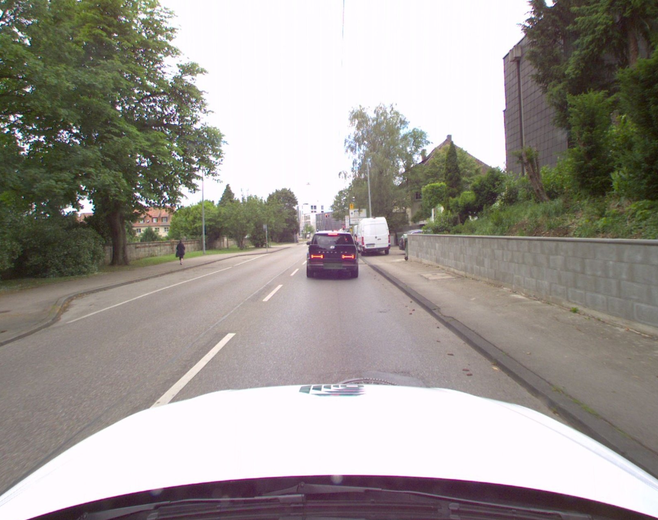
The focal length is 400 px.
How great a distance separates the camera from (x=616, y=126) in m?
10.2

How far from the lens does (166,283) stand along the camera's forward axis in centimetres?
1530

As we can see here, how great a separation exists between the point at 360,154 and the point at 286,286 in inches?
1182

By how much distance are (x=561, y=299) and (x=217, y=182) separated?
2253 centimetres

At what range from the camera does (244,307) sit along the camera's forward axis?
27.8ft

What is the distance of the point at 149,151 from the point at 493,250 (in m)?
17.4

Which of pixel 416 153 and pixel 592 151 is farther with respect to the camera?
pixel 416 153

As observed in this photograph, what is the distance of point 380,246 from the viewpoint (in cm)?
2720

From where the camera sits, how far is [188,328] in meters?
6.75

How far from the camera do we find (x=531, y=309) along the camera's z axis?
23.2ft

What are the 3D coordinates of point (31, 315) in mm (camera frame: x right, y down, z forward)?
(-6601, 1193, 8847)

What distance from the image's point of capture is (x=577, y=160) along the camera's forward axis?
33.6 ft

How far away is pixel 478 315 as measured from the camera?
22.3 feet

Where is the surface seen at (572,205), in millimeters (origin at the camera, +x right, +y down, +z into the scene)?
(6787, -1525, 11067)

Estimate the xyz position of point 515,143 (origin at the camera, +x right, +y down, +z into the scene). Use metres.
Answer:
(9.72, -6.05, 20.49)

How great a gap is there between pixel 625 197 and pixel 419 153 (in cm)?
3703

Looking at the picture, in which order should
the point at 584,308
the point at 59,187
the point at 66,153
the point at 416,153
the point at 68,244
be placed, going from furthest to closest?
the point at 416,153 → the point at 68,244 → the point at 66,153 → the point at 59,187 → the point at 584,308

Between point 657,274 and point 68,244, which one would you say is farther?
point 68,244

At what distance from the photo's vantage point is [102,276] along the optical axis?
18.6 meters

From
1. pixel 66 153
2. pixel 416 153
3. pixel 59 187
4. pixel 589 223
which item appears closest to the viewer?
pixel 589 223

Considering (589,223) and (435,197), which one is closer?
(589,223)

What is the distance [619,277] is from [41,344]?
8743 millimetres

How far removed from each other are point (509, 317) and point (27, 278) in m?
20.3
